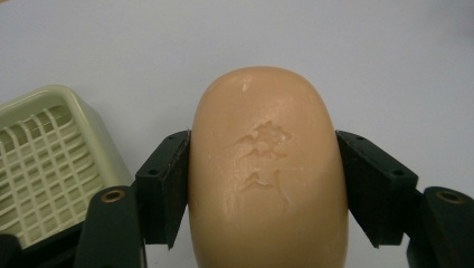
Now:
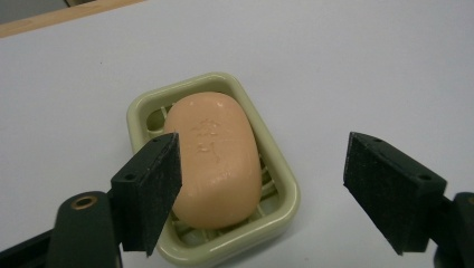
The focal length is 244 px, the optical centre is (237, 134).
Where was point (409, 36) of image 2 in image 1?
[277, 12]
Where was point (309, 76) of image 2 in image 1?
[172, 69]
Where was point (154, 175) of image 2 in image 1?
on the gripper
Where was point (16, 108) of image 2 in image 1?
out of view
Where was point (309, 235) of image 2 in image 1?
hidden
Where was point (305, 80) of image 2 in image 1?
[168, 75]
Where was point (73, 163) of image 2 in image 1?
out of view
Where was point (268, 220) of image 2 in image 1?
hidden
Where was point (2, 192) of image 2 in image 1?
out of view
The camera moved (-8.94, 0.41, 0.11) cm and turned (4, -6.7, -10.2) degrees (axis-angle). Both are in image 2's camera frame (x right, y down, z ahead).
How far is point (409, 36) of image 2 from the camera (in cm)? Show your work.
Match in image 1: (277, 12)
Lens distortion: small
Without the rotation = (277, 12) rotated by (-4, 6.7, 10.2) degrees = (325, 41)
Shift in x = 325 - 409 = -84 px
Pixels from centre = 325 - 237 = 88 px
Depth = (focal length · move right - pixels from centre · move ahead) / shift = (244 · (-8.94) - 88 · 0.11) / (-84) = (-2181.36 - 9.68) / (-84) = -2191.04 / (-84) = 26.1 cm
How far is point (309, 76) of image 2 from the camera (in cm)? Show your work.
Match in image 1: (172, 69)
Lens distortion: small
Without the rotation = (172, 69) rotated by (-4, 6.7, 10.2) degrees = (213, 80)
Shift in x = 213 - 309 = -96 px
Pixels from centre = 213 - 237 = -24 px
Depth = (focal length · move right - pixels from centre · move ahead) / shift = (244 · (-8.94) - (-24) · 0.11) / (-96) = (-2181.36 - (-2.64)) / (-96) = -2178.72 / (-96) = 22.7 cm
